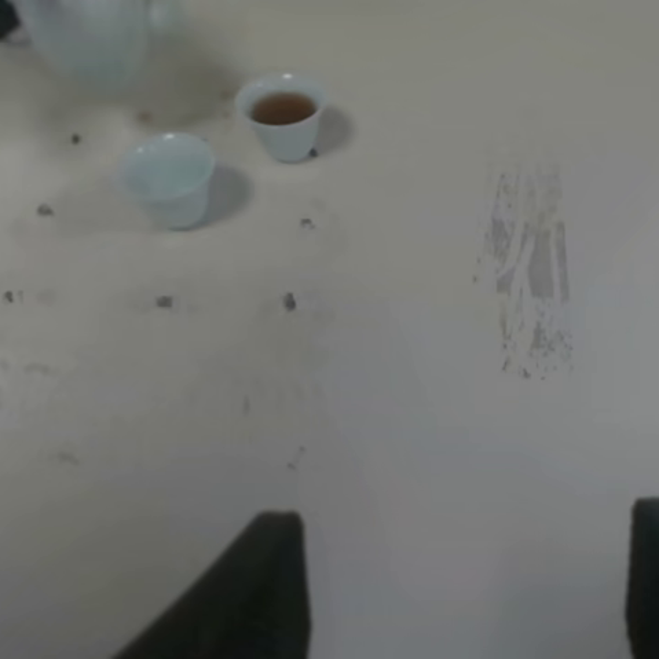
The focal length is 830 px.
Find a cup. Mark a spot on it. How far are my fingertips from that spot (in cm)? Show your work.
Where the fingertips would meet: at (460, 547), depth ≈ 12.0 cm
Cup: at (288, 143), depth ≈ 52.9 cm
Ahead = object depth − fingertip depth = 52.9 − 12.0 = 40.9 cm
Right of the fingertips ≈ -9.4 cm
Down from the fingertips ≈ -15.2 cm
Total distance = √(ahead² + right² + down²) = √(40.9² + (-9.4)² + (-15.2)²) = 44.6 cm
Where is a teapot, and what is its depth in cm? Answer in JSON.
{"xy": [95, 40], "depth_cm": 46.9}
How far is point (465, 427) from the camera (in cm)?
42.3
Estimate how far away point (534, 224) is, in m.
0.51
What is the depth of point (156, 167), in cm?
50.2
